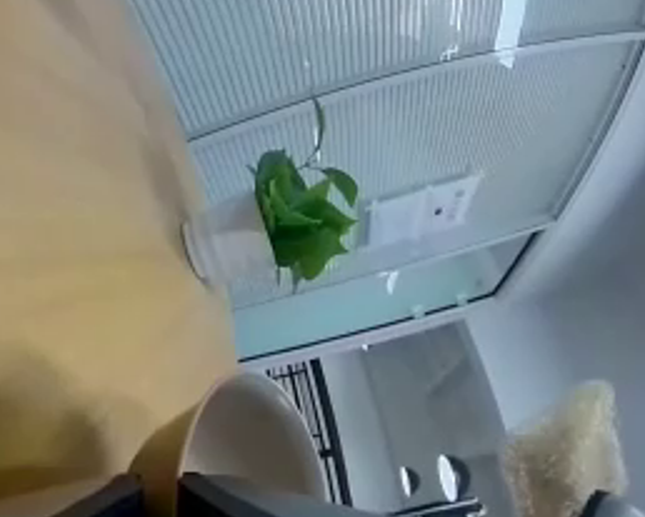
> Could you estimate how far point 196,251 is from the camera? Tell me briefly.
The camera sees point 196,251 at a depth of 426mm.
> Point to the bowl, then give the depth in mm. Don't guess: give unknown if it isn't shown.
248,430, 151mm
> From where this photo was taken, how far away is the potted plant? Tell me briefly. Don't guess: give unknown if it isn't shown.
The depth of the potted plant is 419mm.
